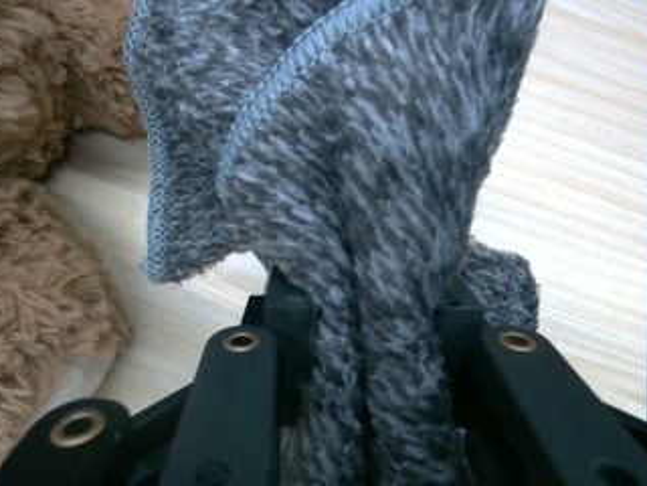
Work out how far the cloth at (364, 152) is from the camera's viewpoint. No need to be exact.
Roughly 3 inches.
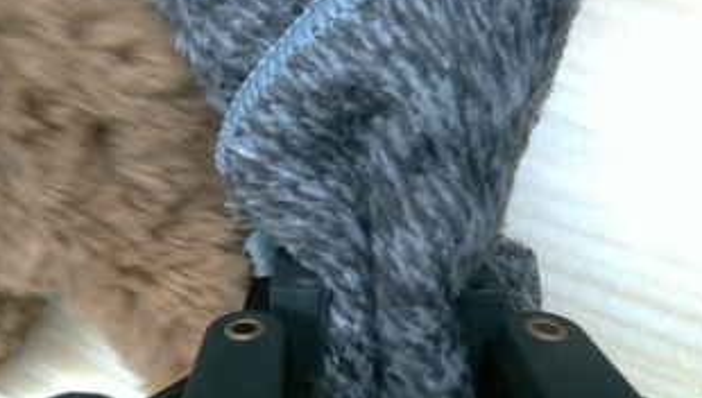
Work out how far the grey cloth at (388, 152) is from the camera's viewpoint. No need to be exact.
Roughly 3 inches.
